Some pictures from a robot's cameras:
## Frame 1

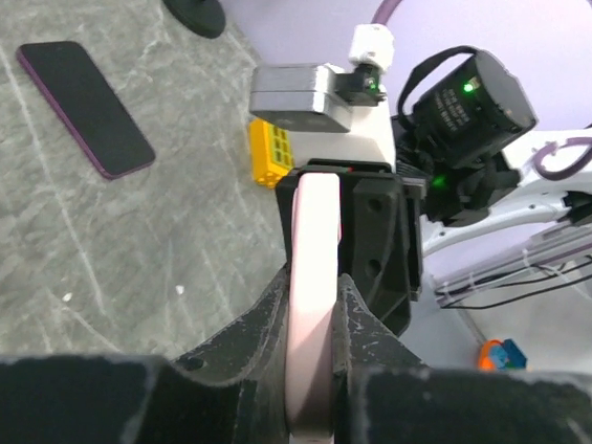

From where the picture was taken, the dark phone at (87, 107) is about 46.9 centimeters away.
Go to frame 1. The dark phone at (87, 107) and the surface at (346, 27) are 43.7 centimeters apart.
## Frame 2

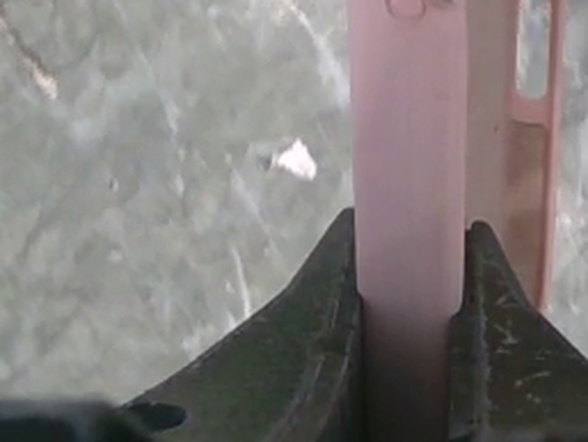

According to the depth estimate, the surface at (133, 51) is 25.6 centimeters from the camera.
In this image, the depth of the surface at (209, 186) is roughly 27.0 centimeters.
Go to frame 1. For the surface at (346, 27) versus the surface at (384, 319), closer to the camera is the surface at (384, 319).
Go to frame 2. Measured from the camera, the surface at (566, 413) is 7.9 centimeters away.
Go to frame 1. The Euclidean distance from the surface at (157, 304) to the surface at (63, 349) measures 9.1 centimeters.
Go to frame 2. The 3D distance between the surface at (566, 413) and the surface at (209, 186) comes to 19.8 centimeters.
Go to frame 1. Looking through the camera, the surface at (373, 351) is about 8.2 centimeters away.
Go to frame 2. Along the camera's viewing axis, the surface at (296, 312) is 10.7 centimeters out.
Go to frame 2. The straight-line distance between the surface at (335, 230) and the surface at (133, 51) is 13.5 centimeters.
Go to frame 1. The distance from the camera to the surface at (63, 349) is 36.6 centimeters.
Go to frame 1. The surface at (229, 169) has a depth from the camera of 59.1 centimeters.
